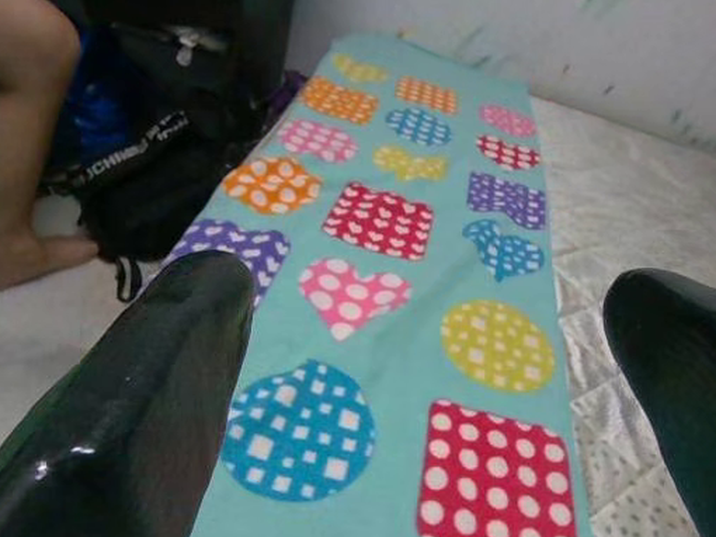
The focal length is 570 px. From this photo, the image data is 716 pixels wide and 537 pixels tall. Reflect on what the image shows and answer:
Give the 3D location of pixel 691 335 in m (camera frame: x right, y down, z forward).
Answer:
(0.045, 0.009, 0.074)

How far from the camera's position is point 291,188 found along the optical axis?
0.747m

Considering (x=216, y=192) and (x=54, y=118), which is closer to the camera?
(x=216, y=192)

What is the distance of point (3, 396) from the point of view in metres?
0.888

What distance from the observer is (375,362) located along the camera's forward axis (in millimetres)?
555

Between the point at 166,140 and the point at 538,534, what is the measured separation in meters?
0.996

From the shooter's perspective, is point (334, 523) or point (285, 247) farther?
point (285, 247)

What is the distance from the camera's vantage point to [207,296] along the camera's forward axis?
0.274 ft

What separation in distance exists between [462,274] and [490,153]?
0.385 meters

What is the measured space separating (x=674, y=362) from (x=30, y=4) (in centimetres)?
96.1

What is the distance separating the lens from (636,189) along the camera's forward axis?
3.466 ft

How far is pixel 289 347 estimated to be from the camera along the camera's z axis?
543 mm

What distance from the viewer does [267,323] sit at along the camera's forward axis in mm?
560

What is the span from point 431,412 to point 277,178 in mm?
381

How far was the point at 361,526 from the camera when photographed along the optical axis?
42.7 centimetres

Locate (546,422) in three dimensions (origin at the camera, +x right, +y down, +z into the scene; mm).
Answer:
(184, 150, 544)

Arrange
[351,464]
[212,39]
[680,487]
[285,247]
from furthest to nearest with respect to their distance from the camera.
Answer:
1. [212,39]
2. [285,247]
3. [351,464]
4. [680,487]

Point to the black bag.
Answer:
[142,182]
